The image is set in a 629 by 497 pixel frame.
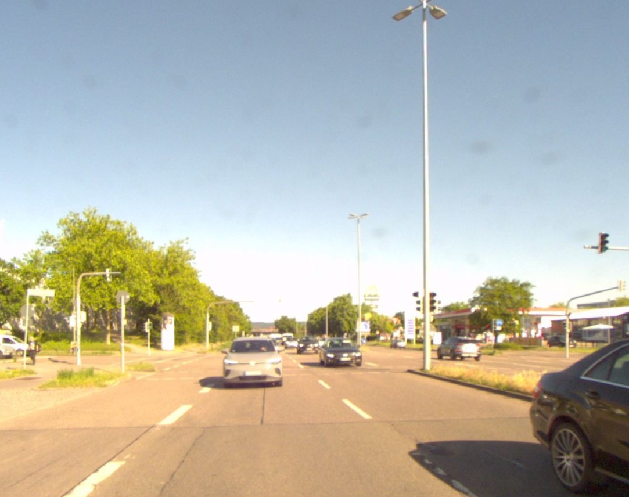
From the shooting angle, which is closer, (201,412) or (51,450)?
(51,450)

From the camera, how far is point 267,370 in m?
15.6

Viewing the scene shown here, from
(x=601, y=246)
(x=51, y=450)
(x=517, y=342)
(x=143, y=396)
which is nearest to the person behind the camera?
(x=51, y=450)

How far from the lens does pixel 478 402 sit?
12.3 metres

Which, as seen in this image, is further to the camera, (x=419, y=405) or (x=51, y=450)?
(x=419, y=405)

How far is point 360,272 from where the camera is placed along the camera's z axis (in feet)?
187

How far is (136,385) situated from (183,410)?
24.8 feet

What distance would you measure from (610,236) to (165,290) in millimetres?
50529

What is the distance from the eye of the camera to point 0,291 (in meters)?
50.0

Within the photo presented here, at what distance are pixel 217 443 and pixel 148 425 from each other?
8.55ft

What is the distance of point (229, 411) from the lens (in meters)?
11.5

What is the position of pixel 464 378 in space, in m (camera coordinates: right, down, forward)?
(4.44, 3.99, 16.02)

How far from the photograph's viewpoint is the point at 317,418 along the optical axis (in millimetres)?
10107

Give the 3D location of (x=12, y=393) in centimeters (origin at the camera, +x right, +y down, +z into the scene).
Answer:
(-896, 420, 1429)

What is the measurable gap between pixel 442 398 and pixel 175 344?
48.0m

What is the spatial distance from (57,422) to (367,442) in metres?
6.69

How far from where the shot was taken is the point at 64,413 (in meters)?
11.7

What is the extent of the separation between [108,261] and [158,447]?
51179 mm

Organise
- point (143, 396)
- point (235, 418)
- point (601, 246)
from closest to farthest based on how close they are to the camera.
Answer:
point (235, 418), point (143, 396), point (601, 246)

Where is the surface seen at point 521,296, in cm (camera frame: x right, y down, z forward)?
(2399, 611, 6551)

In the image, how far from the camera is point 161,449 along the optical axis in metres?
7.37

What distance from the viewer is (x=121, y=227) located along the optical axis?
217 ft

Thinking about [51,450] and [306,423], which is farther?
[306,423]
